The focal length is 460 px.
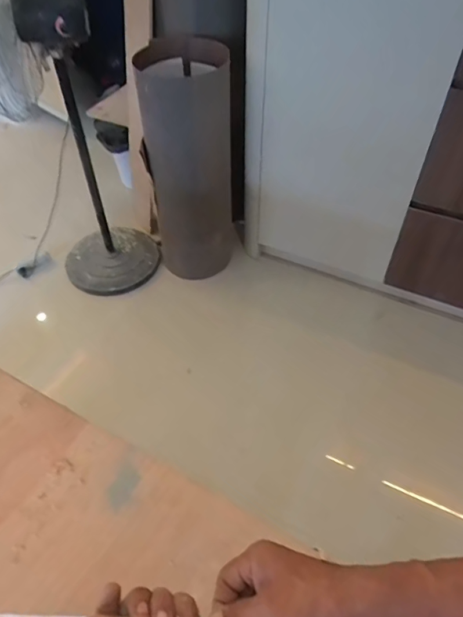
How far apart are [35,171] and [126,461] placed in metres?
1.95

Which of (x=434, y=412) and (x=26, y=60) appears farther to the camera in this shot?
(x=434, y=412)

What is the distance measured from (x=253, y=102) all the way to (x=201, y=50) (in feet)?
0.81

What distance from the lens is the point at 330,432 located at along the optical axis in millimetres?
1756

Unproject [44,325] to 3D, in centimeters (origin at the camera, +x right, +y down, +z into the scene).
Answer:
(-81.3, 7.5, 201.9)

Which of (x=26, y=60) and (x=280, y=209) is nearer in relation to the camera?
(x=26, y=60)

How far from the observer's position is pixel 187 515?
63.0 cm

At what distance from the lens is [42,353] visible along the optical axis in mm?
2000

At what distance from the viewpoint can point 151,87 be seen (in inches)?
56.04

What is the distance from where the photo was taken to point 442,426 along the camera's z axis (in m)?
1.58

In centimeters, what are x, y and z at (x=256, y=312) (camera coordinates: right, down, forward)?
(10.1, 1.5, 186.2)

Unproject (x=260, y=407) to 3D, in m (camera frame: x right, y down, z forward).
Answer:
(0.114, 0.393, 1.839)

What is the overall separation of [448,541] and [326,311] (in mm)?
995

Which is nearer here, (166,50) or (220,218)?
(166,50)

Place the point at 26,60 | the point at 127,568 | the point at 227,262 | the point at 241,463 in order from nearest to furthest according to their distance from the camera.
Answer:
1. the point at 127,568
2. the point at 26,60
3. the point at 241,463
4. the point at 227,262

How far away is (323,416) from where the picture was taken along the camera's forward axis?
1755mm

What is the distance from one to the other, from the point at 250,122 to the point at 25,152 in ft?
3.76

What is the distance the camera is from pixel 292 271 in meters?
2.11

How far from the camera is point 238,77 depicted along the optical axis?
1.59 m

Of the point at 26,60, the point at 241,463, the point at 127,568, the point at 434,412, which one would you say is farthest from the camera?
the point at 241,463

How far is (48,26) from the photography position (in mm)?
1228

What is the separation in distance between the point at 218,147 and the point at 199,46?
0.34 metres

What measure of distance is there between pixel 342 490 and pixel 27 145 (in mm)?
2041
